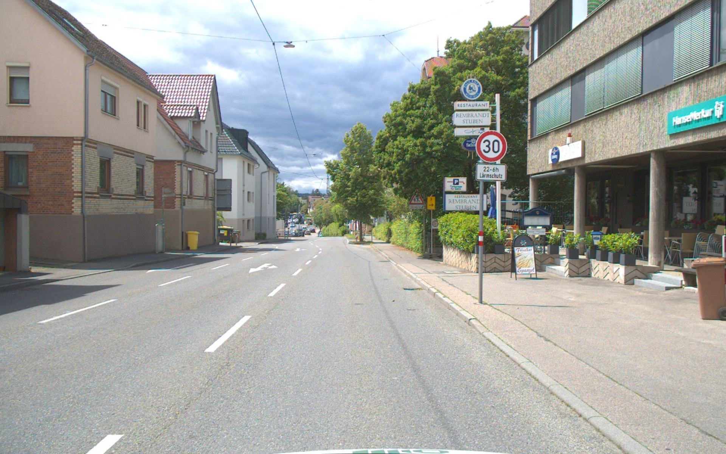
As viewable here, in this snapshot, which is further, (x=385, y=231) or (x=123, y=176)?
(x=385, y=231)

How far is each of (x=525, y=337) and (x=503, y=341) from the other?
1.19ft

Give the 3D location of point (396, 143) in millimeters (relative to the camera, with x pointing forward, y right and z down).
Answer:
(28580, 1271, -3578)

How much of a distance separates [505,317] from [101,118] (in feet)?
65.0

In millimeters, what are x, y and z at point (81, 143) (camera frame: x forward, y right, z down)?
(22773, -10735, -2841)

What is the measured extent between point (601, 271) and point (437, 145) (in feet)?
40.0

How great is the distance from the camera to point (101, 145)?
24.4 metres

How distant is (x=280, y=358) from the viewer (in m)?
7.31

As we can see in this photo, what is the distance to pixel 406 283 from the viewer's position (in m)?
17.5

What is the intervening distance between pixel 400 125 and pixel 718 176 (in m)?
13.6

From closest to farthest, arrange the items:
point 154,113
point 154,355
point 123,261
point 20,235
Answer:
point 154,355
point 20,235
point 123,261
point 154,113

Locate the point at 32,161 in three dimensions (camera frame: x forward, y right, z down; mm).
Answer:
(22704, -12518, -2187)

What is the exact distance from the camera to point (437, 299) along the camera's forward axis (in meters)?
13.8

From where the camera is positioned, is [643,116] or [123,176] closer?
[643,116]

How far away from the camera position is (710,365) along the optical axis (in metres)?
6.71

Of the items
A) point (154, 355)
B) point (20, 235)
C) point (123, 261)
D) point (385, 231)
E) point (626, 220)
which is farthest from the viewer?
point (385, 231)

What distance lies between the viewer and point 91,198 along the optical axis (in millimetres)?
23514

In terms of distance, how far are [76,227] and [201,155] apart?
59.6 feet

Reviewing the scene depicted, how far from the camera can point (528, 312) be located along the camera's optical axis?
1061cm

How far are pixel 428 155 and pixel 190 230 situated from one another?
1736 centimetres

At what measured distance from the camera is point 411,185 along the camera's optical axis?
33334mm

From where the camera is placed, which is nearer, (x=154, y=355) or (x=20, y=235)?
(x=154, y=355)

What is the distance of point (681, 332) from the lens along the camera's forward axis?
8.65 m
